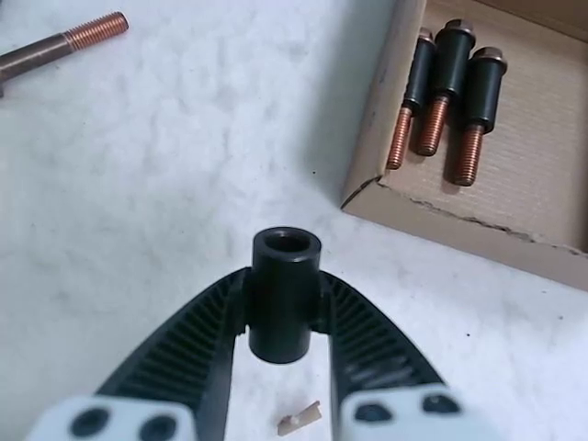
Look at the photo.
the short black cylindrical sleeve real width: 2.0 cm
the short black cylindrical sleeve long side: 4.2 cm
